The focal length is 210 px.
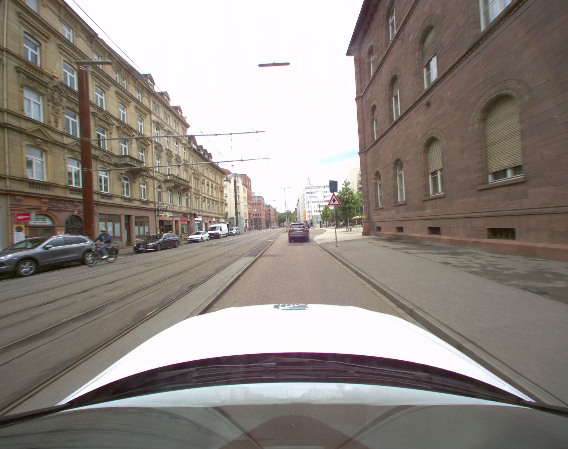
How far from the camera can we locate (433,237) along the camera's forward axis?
390 inches

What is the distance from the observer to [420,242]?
35.0 feet

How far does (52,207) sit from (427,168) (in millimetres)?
23749

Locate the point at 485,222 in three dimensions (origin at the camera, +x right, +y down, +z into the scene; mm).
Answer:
(6829, -38, 7340)

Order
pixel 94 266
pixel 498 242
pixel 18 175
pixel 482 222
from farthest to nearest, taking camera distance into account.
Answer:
1. pixel 18 175
2. pixel 94 266
3. pixel 482 222
4. pixel 498 242

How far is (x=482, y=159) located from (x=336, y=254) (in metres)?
6.41

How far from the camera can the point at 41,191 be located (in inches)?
554

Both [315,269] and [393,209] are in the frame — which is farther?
[393,209]

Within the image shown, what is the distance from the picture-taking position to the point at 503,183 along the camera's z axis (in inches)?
265

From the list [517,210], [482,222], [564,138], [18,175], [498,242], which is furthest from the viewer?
[18,175]

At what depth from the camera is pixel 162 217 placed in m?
26.3

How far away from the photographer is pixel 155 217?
2606 centimetres

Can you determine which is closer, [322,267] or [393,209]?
[322,267]

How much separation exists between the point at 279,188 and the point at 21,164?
32051 millimetres

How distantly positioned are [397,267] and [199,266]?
273 inches

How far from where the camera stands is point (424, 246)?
907 cm

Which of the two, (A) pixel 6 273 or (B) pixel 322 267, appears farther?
(A) pixel 6 273

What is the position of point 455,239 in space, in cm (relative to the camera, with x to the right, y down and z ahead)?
(678, 64, 859)

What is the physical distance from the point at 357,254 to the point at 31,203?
19945mm

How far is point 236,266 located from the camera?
760 cm

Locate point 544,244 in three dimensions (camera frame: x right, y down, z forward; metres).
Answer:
(6.80, 0.56, 5.64)

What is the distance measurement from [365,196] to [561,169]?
13.0 m

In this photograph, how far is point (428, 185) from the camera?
10.8m
